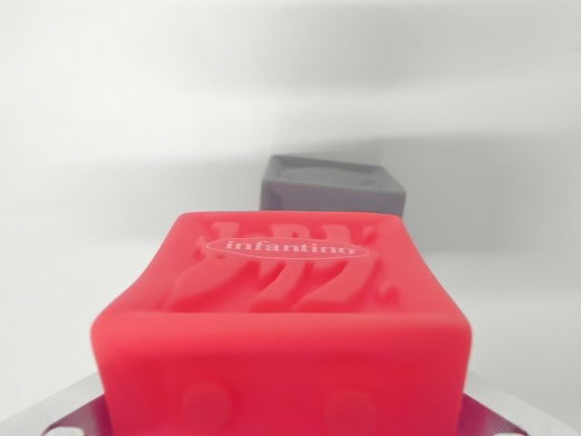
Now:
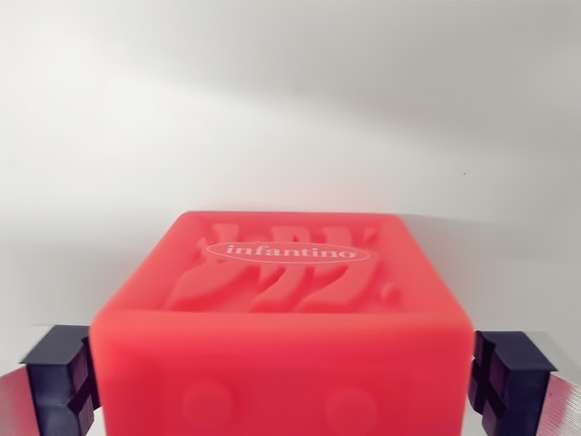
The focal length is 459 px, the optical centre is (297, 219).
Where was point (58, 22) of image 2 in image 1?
out of view
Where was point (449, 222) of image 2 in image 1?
out of view
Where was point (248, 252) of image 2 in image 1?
moved
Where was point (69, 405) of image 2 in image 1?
out of view
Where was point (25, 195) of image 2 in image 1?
out of view
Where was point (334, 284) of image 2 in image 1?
moved
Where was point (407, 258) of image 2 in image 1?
moved
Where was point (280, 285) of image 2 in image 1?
moved
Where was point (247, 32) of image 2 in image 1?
out of view
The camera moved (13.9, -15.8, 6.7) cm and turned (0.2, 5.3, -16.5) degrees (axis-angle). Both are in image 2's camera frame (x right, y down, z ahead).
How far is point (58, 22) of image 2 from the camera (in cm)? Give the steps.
In image 1: out of view, so can't triangulate
Estimated depth ≈ 10.1 cm
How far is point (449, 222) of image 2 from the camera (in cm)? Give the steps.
In image 1: out of view, so can't triangulate
Estimated depth ≈ 11.3 cm
